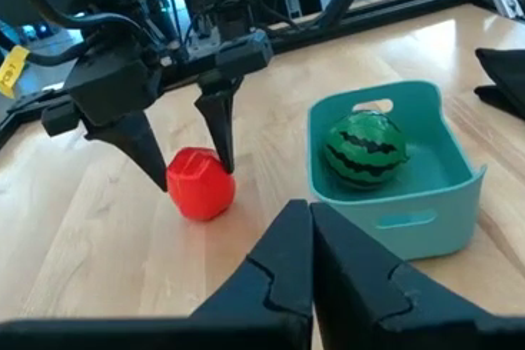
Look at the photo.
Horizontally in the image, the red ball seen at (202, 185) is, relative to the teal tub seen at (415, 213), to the left.
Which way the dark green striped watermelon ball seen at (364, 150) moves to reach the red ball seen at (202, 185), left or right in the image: left.
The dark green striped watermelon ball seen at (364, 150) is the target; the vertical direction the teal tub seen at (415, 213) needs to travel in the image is up.
